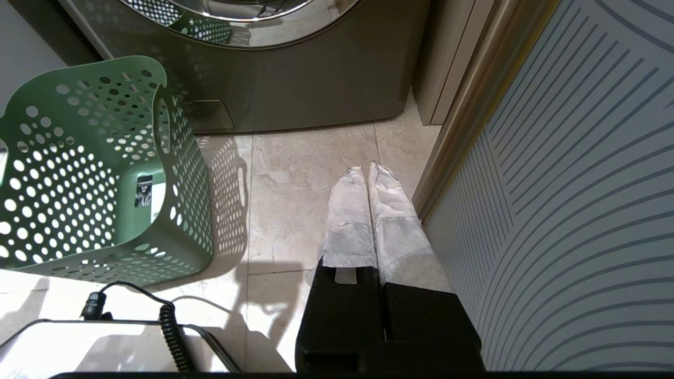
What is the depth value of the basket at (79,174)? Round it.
approximately 28 in
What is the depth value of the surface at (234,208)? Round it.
approximately 33 in
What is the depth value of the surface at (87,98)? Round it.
approximately 27 in
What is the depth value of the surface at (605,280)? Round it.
approximately 9 in
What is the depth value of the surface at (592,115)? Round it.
approximately 9 in
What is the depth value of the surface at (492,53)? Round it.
approximately 9 in
